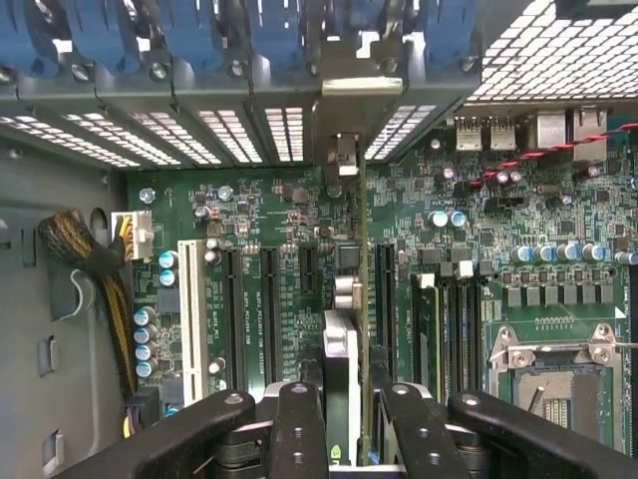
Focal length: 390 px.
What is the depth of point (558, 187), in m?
0.215
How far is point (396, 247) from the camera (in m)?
0.215
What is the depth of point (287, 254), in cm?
21.4
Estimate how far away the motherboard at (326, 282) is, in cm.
21.7
